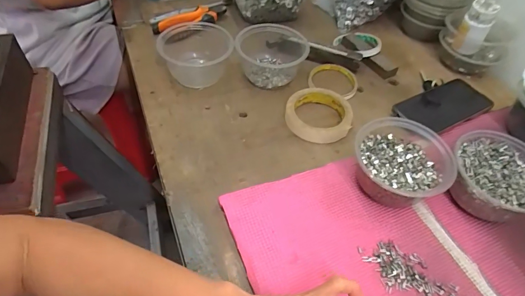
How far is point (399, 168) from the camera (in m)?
0.402
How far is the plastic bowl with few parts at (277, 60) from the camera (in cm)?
58.0
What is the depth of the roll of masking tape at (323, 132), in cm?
52.4
